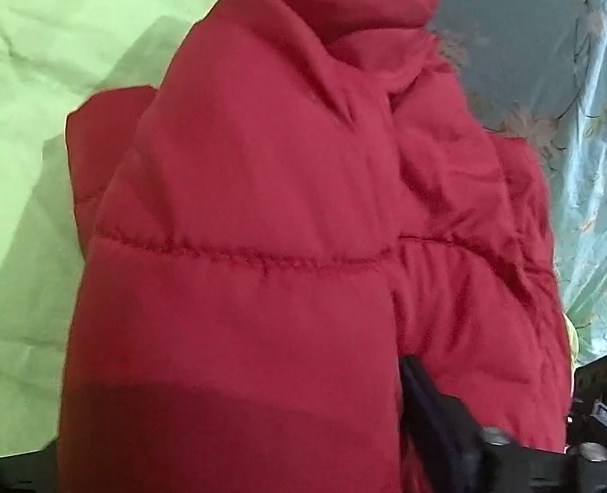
Input: Range to pixel (43, 273)? Use a full sentence.
Output: Pixel (43, 273) lies at roughly 119 millimeters from the camera.
Input: how far apart pixel (34, 316) and pixel (27, 275)
Use a full sentence.
Output: In the real scene, pixel (34, 316) and pixel (27, 275) are separated by 17 millimeters, point to point.
Input: Estimate the distance from the camera to pixel (52, 347). Use a full sentence.
Output: Pixel (52, 347) lies at roughly 110 millimeters from the camera.
Input: What distance separates pixel (43, 273) from pixel (9, 282)? Use a full sentence.
Output: Pixel (43, 273) and pixel (9, 282) sit about 15 millimeters from each other.
Input: Using depth, how far is pixel (59, 124) from pixel (7, 192)? Use a full sentence.
Output: A string stretched from pixel (59, 124) to pixel (7, 192) would measure 50 millimeters.
